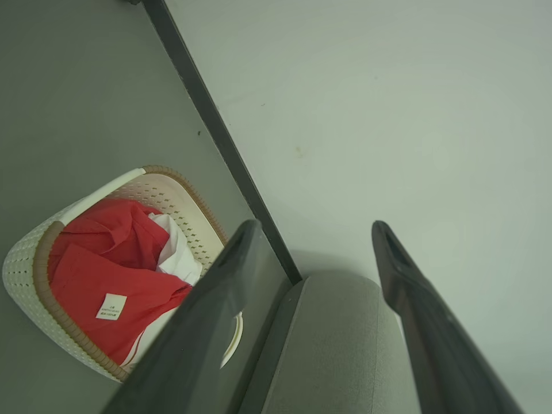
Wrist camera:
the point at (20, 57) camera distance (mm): 409
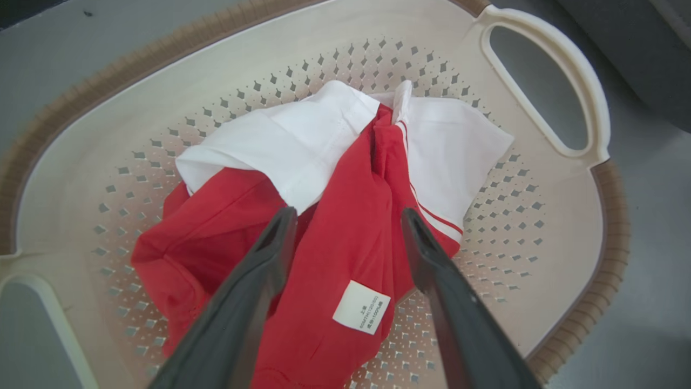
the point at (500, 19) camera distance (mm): 154
